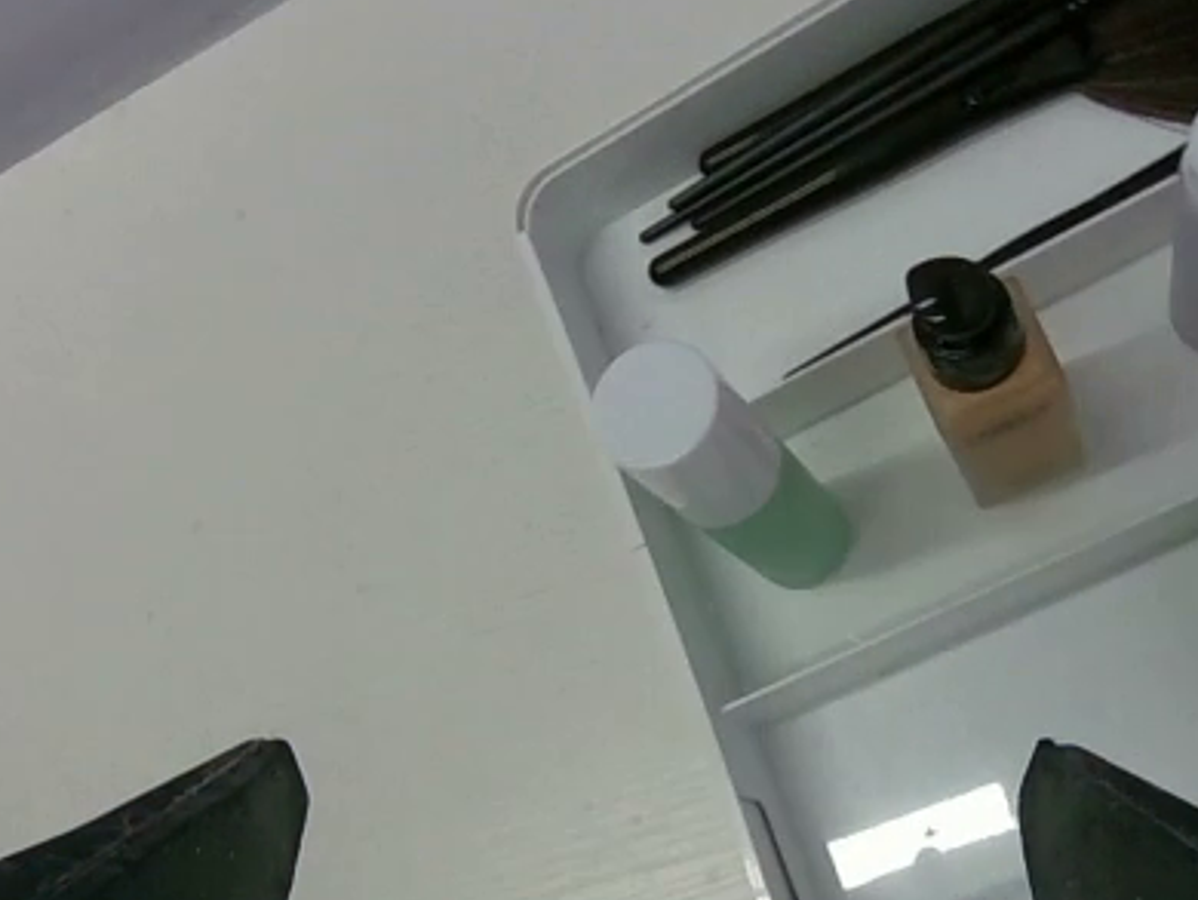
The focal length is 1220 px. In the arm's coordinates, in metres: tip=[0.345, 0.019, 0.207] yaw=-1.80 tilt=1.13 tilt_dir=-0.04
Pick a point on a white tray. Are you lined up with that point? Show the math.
White tray: at (886, 701)
Going straight down, the gripper lands at: (936, 838)
Error right in the picture ≈ -0.012 m
Error up in the picture ≈ 0.038 m
Picture right, in the arm's axes = (cos(yaw), sin(yaw)) = (cos(-1.80), sin(-1.80)) = (-0.227, -0.974)
Picture up, in the arm's axes = (-sin(yaw), cos(yaw)) = (0.974, -0.227)
Move = error right × picture right + error up × picture up = -0.012 × (-0.227, -0.974) + 0.038 × (0.974, -0.227) = (0.040, 0.003) m
Target = tip + move = (0.345, 0.019) + (0.040, 0.003) = (0.385, 0.022) m
Length of the move = √(0.040² + 0.003²) = 0.040 m
Lined up (within 0.02 m)? 0.040 ≥ 0.02, so no
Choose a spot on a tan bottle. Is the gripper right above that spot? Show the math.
Tan bottle: at (987, 370)
Going straight down, the gripper lands at: (936, 838)
Error right in the picture ≈ 0.030 m
Error up in the picture ≈ 0.100 m
Picture right, in the arm's axes = (cos(yaw), sin(yaw)) = (cos(-1.80), sin(-1.80)) = (-0.227, -0.974)
Picture up, in the arm's axes = (-sin(yaw), cos(yaw)) = (0.974, -0.227)
Move = error right × picture right + error up × picture up = 0.030 × (-0.227, -0.974) + 0.100 × (0.974, -0.227) = (0.091, -0.052) m
Target = tip + move = (0.345, 0.019) + (0.091, -0.052) = (0.436, -0.033) m
Length of the move = √(0.091² + (-0.052)²) = 0.105 m
Lined up (within 0.02 m)? 0.105 ≥ 0.02, so no
